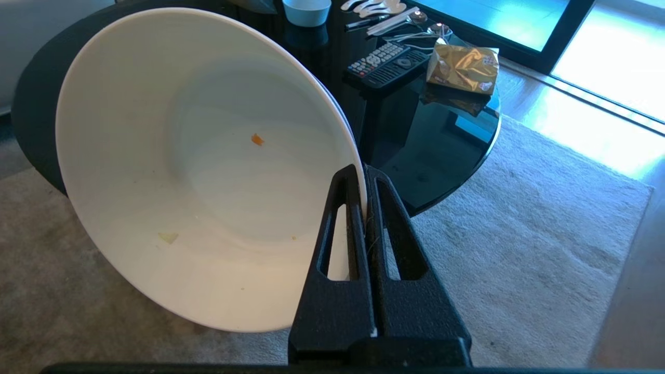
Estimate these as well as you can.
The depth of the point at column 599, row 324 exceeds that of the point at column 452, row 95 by 6.2 inches.
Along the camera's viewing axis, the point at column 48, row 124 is 20.8 inches out.
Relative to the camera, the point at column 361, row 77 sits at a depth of 26.1 inches.
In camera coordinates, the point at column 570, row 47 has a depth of 71.1 inches.
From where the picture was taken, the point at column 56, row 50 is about 26.3 inches away.
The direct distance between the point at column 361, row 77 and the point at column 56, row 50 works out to 24.2 inches.
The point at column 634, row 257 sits 38.4 inches from the camera.
